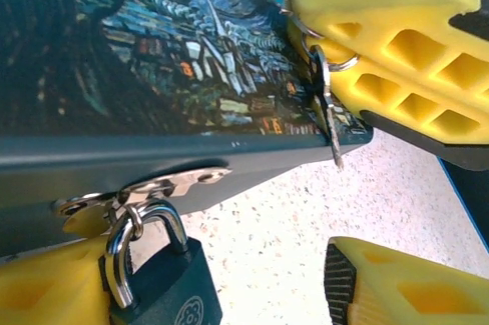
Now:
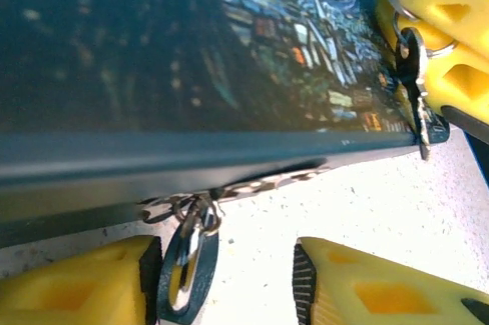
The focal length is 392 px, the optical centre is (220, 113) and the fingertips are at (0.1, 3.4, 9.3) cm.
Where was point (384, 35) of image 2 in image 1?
[296, 50]
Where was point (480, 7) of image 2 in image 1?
[369, 24]
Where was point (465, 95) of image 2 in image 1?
[377, 100]
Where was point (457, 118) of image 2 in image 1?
[374, 120]
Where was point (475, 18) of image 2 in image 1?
[367, 34]
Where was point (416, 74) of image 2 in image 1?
[322, 83]
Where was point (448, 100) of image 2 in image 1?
[364, 105]
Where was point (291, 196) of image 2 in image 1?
[242, 201]
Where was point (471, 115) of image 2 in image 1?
[386, 117]
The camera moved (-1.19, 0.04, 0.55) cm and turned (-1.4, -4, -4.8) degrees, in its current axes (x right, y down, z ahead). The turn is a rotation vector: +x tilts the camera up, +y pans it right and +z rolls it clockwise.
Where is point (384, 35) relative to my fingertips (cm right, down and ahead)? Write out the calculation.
Same point in image 1: (296, 50)
Lens distortion: small
Without the rotation = (296, 50) rotated by (1.4, 4, 4.8) degrees = (331, 47)
Disparity in x = 331 - 384 = -53 px
Pixels from centre = 331 - 220 = 111 px
Depth = (focal length · move right - pixels from centre · move ahead) / disparity = (392 · (-1.19) - 111 · 0.55) / (-53) = (-466.48 - 61.05) / (-53) = -527.53 / (-53) = 10.0 cm
Right of the camera = (x - centre x) · depth / focal length = (384 - 220) · 10.0 / 392 = 4.2 cm
Down from the camera = (y - centre y) · depth / focal length = (35 - 113) · 10.0 / 392 = -2.0 cm
From the fingertips = (right, down, depth) - fingertips = (4.2, -2.0, 10.0) - (0.1, 3.4, 9.3) = (4.1, -5.4, 0.7) cm
Between the fingers? no
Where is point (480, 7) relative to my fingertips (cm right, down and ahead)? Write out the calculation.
Same point in image 1: (369, 24)
Lens distortion: small
Without the rotation = (369, 24) rotated by (1.4, 4, 4.8) degrees = (410, 25)
Disparity in x = 410 - 480 = -70 px
Pixels from centre = 410 - 220 = 190 px
Depth = (focal length · move right - pixels from centre · move ahead) / disparity = (392 · (-1.19) - 190 · 0.55) / (-70) = (-466.48 - 104.5) / (-70) = -570.98 / (-70) = 8.2 cm
Right of the camera = (x - centre x) · depth / focal length = (480 - 220) · 8.2 / 392 = 5.4 cm
Down from the camera = (y - centre y) · depth / focal length = (7 - 113) · 8.2 / 392 = -2.2 cm
From the fingertips = (right, down, depth) - fingertips = (5.4, -2.2, 8.2) - (0.1, 3.4, 9.3) = (5.3, -5.6, -1.1) cm
Between the fingers? no
